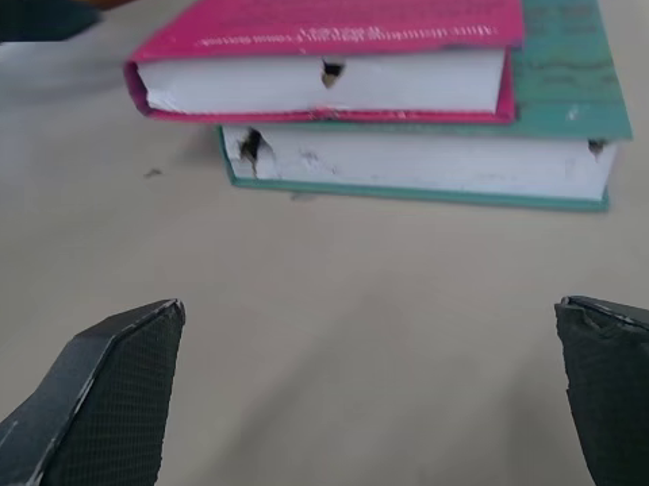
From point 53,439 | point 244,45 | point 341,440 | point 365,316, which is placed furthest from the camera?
point 244,45

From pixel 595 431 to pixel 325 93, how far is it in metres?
0.161

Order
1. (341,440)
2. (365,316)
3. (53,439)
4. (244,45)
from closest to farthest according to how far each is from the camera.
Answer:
(53,439) < (341,440) < (365,316) < (244,45)

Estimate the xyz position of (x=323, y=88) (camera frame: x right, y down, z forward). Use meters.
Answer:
(0.000, -0.060, 0.209)

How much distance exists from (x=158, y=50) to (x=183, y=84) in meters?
0.016

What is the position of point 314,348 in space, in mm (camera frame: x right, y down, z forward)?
(-3, 33, 165)

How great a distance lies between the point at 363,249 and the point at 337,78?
0.067m

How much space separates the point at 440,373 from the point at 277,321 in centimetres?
5.6

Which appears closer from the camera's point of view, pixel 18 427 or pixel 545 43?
pixel 18 427

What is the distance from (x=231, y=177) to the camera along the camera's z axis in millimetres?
245

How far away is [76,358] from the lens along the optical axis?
70 millimetres

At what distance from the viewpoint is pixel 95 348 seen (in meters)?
0.071

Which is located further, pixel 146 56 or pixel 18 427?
pixel 146 56

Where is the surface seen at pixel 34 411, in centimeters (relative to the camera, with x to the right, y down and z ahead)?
(-3.4, 2.0, 6.2)

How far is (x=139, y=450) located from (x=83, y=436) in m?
0.017

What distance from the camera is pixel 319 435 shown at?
143 millimetres

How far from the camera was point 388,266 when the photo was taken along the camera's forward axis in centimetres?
19.2

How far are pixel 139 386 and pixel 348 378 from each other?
3.44 inches

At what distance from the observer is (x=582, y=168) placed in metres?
0.194

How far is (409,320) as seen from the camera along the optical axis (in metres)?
0.170

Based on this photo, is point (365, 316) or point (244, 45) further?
point (244, 45)

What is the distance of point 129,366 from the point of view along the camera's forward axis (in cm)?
7.4

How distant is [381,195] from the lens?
0.224 metres
